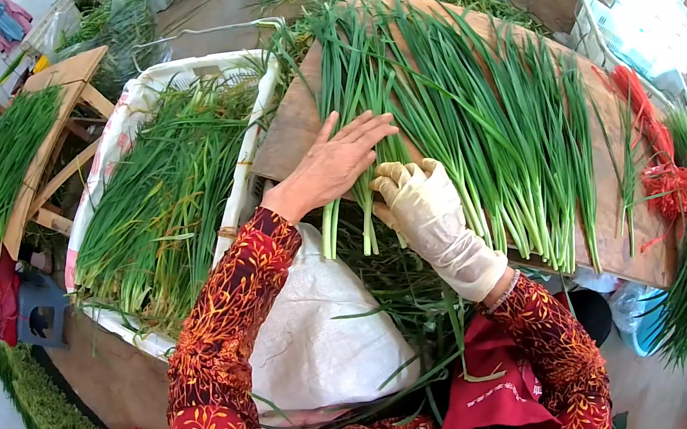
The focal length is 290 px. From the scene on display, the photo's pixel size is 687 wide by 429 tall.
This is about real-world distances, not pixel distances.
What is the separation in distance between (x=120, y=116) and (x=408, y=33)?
0.73 meters

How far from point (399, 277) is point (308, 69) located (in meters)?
0.40

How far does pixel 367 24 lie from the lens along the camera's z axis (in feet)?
1.42

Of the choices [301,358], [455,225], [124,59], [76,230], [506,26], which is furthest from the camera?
[124,59]

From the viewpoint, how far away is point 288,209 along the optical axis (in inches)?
11.69

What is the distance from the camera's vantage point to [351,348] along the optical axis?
33.9cm

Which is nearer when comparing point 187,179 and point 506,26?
point 506,26

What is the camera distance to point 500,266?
27.0cm

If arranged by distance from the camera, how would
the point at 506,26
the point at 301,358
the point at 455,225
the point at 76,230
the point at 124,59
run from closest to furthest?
the point at 455,225, the point at 301,358, the point at 506,26, the point at 76,230, the point at 124,59

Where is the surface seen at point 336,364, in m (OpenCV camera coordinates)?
(-0.008, 0.183, 0.322)

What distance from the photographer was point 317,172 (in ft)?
1.02

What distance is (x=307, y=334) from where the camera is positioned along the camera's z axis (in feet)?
1.12

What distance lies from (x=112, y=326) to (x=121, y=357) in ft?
1.95

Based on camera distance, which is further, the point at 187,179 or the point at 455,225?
the point at 187,179

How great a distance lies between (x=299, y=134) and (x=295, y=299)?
220 millimetres

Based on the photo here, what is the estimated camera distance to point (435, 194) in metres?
0.29

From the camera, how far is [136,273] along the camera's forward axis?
52.4 centimetres

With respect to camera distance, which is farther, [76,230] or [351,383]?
[76,230]

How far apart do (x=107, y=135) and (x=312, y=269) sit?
65.1 centimetres

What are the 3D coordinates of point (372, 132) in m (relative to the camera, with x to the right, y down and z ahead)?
(0.035, -0.097, 0.340)

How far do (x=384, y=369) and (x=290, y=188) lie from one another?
253mm

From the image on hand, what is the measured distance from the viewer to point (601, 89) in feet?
1.22

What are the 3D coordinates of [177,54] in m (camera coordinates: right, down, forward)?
(-0.851, -0.809, 1.151)
